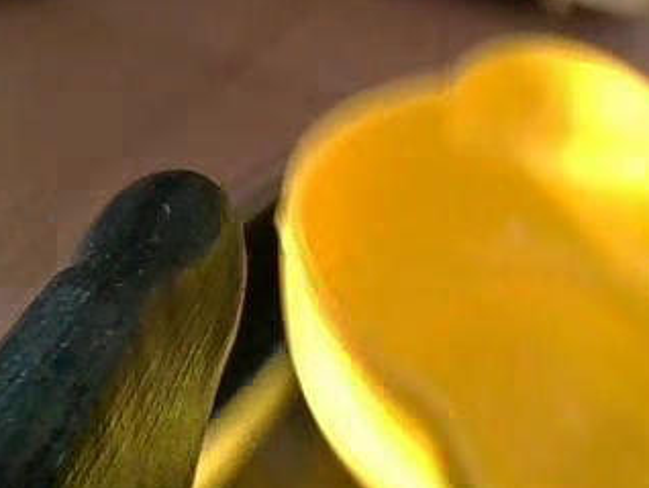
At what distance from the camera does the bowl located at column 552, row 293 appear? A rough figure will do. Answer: Roughly 19 centimeters.
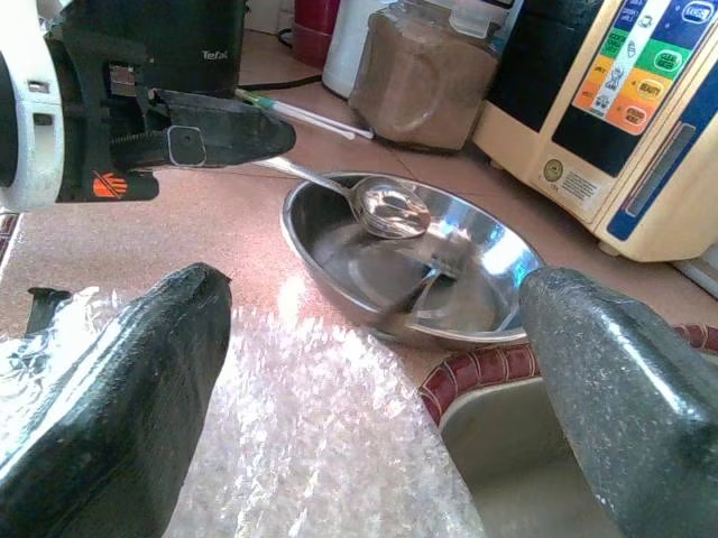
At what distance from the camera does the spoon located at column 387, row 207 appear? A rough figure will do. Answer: Roughly 30 centimeters.
